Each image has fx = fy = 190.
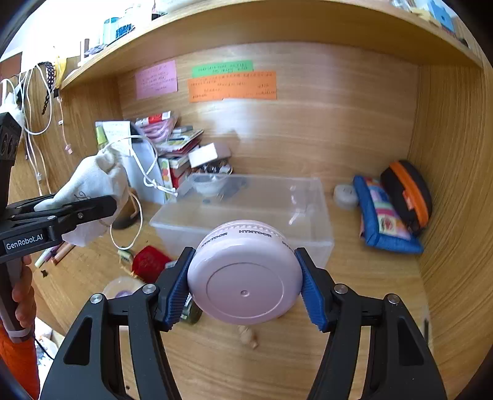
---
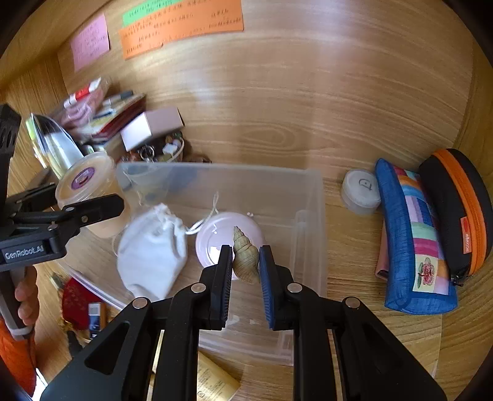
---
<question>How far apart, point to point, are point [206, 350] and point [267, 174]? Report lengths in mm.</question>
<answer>181 millimetres</answer>
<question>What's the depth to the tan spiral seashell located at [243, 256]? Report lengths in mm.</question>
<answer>117 millimetres</answer>
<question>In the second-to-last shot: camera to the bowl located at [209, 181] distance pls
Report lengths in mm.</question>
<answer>383 millimetres</answer>
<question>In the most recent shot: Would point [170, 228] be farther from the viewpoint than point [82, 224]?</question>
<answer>yep</answer>
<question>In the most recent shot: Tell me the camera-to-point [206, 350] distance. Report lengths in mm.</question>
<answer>136 millimetres</answer>
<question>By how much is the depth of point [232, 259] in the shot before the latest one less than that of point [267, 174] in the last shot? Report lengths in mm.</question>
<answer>98 millimetres</answer>
